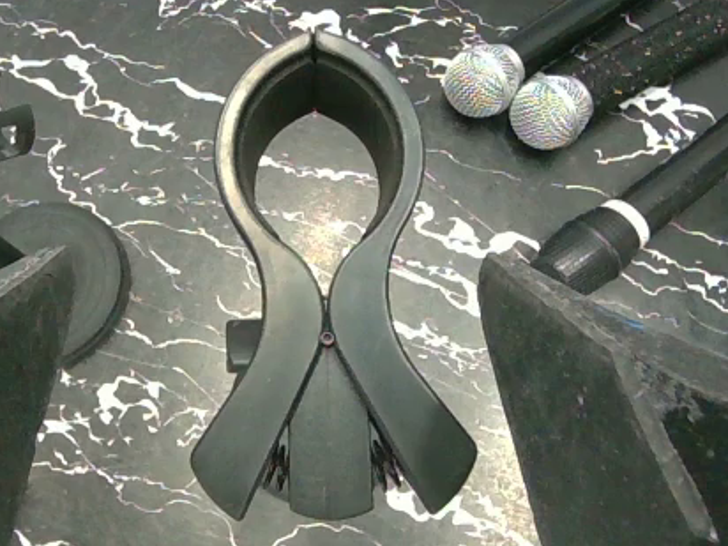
Q1. I need the mic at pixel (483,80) at the round-footed stand at pixel (55,223). Do I move it left or right in the picture?
(A) right (B) left
A1. B

Q2. Down or up in the picture: which way must the mic go to end up at the round-footed stand at pixel (55,223)?
(A) up (B) down
A2. B

